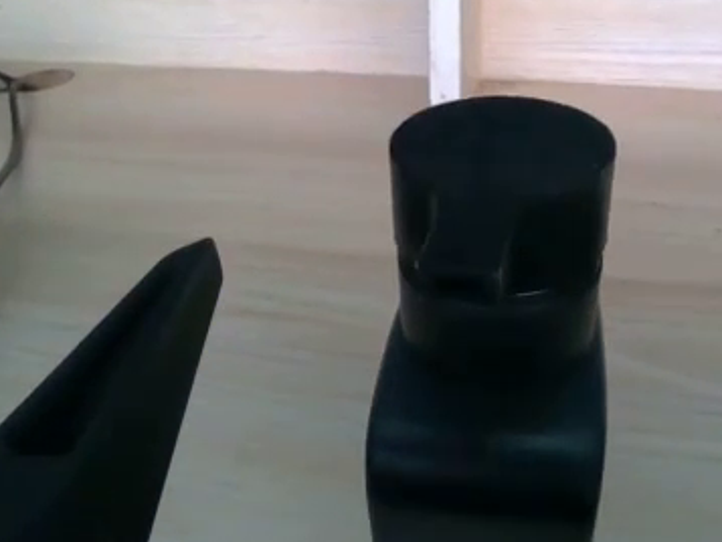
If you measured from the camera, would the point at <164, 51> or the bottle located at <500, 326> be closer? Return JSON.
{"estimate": "bottle located at <500, 326>"}

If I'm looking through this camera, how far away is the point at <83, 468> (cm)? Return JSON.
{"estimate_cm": 8}

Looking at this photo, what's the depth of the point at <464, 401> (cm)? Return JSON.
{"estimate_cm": 9}

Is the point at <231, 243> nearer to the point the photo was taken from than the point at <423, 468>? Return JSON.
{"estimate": false}

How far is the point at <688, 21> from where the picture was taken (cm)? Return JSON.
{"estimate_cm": 40}

